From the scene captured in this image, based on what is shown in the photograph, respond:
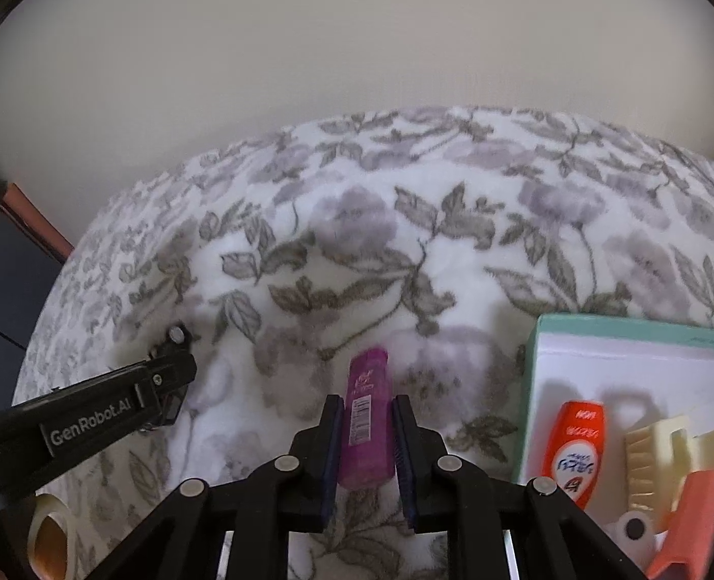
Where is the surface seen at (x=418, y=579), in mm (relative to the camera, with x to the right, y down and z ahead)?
(28, 134, 98)

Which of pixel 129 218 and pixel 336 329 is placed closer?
pixel 336 329

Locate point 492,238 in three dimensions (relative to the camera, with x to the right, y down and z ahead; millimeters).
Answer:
(86, -34, 186)

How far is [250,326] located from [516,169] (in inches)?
9.17

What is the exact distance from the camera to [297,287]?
20.8cm

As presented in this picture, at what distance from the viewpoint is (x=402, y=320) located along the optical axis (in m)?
0.176

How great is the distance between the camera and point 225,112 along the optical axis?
377 millimetres

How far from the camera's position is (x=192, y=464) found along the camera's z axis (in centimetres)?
16.2

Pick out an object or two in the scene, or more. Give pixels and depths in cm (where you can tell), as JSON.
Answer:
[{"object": "beige wall", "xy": [358, 55], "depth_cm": 27.9}, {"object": "blanket", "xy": [409, 248], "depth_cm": 20.0}, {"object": "coral clip", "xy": [684, 528]}, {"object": "purple lighter", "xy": [366, 421], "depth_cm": 10.8}, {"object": "cream comb", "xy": [654, 452]}, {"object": "teal-rimmed white box", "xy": [613, 327], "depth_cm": 11.1}]

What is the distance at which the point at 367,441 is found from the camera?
10.1 cm

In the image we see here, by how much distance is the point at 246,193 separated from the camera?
12.05 inches

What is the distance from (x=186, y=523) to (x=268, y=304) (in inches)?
6.50

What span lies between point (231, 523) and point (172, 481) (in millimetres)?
153

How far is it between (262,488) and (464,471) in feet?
0.173

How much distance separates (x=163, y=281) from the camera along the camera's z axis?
275 millimetres

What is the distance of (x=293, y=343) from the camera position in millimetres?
188

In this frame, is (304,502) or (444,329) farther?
(444,329)

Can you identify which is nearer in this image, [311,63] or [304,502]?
[304,502]
